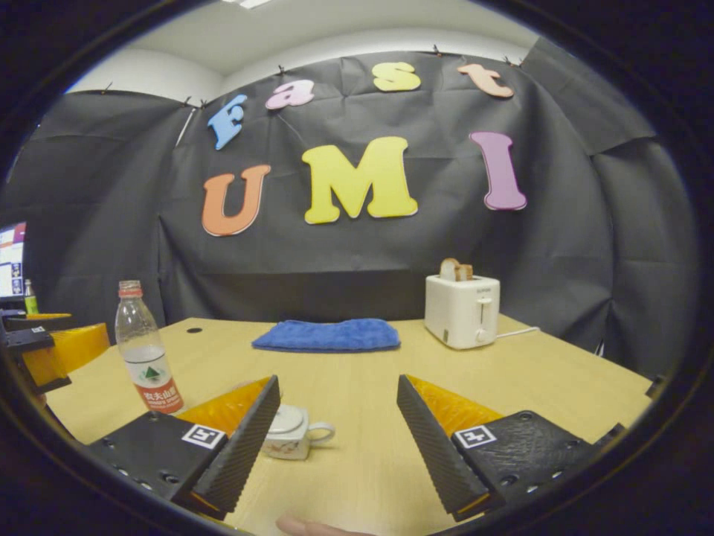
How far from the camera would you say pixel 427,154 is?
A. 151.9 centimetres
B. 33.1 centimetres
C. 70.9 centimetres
C
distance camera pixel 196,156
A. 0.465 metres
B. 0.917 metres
B
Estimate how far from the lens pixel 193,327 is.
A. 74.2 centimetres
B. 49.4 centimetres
A
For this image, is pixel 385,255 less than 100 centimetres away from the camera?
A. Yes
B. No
A
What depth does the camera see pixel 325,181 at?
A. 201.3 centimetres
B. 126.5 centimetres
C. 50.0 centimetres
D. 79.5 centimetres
D
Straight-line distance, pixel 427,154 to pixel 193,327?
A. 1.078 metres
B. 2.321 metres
A
